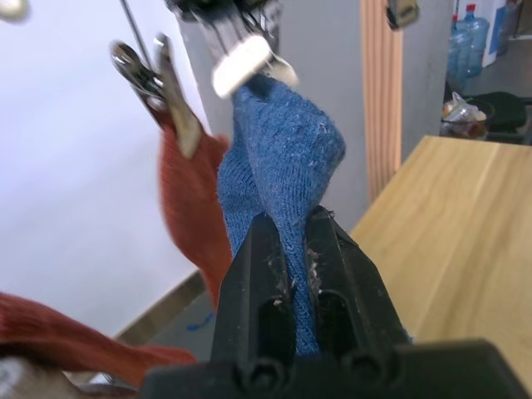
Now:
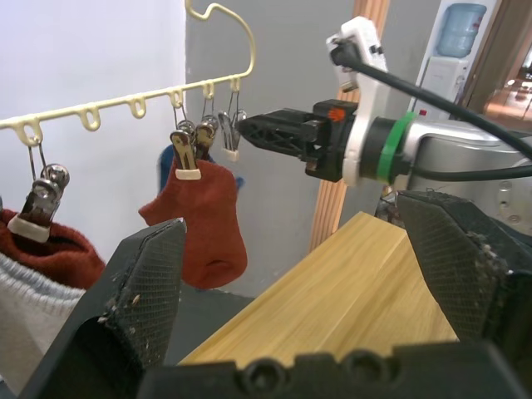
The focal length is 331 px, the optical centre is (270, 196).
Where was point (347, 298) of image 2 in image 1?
[438, 253]
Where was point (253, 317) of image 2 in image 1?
hidden
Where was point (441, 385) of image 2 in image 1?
on the gripper
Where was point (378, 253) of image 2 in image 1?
[466, 182]
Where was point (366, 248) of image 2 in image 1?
[447, 179]
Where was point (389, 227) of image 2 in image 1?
[471, 145]
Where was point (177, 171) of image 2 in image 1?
moved
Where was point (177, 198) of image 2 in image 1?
moved
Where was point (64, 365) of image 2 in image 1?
on the gripper
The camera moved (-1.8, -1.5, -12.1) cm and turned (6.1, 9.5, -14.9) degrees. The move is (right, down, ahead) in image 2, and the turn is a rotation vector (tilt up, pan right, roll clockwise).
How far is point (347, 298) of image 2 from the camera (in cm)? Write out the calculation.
Same point in image 1: (438, 253)
Lens distortion: small
Without the rotation = (438, 253) rotated by (-6.1, -9.5, 14.9) degrees = (355, 318)
Shift in y = 318 - 298 = 20 px
Pixels from centre = 318 - 196 = 122 px
Depth = (focal length × move down - pixels from centre × move ahead) / shift = (331 × (-1.5) - 122 × (-12.1)) / 20 = (-496.5 - (-1476.2)) / 20 = 979.7 / 20 = 49.0 cm
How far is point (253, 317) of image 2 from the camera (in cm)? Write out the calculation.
Same point in image 1: hidden, so can't triangulate
Depth by eye ≈ 42.6 cm
